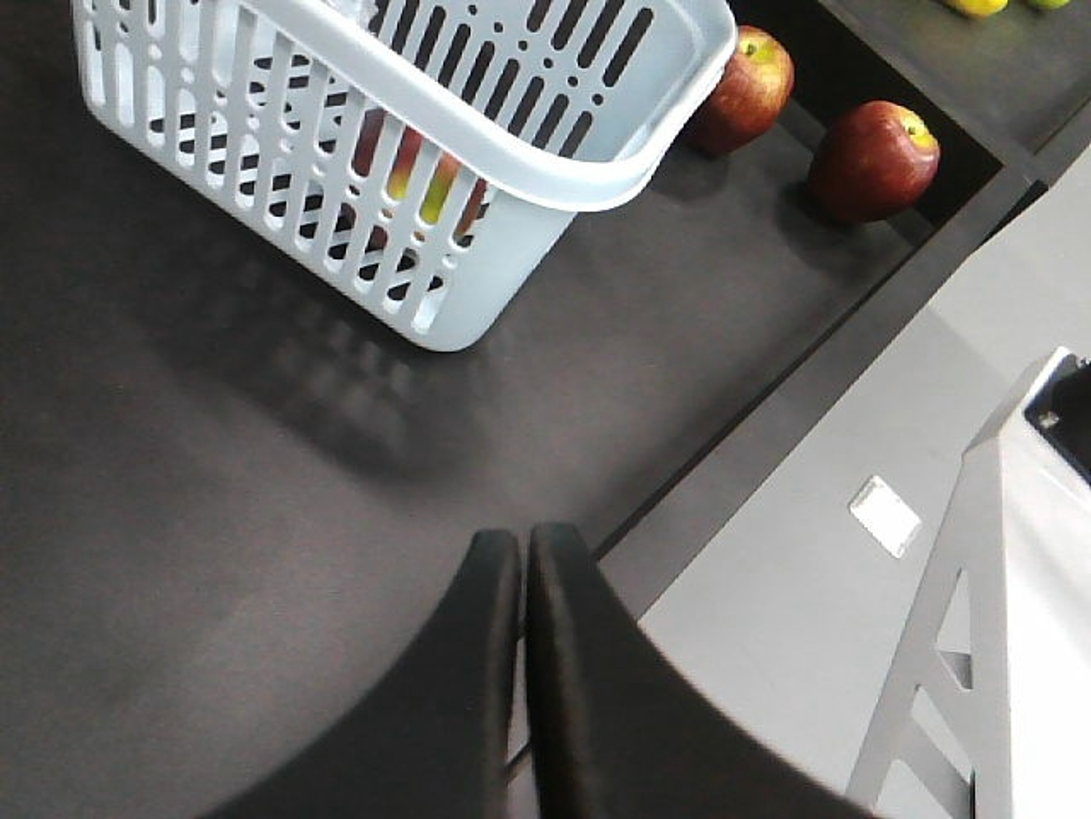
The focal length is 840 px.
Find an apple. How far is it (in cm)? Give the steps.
Pixel: (877, 161)
Edge pixels: (838, 122), (906, 207)
Size in pixels = sqrt((906 - 838)^2 + (207 - 122)^2) = 109 px
True size ≈ 7.5 cm
Distance = focal length * true size / size in pixels = 840 * 7.5 / 109 = 57.8 cm
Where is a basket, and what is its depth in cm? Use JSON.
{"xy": [387, 197], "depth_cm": 33.9}
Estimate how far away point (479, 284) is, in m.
0.36
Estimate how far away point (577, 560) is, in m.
0.10
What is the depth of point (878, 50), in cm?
64.7
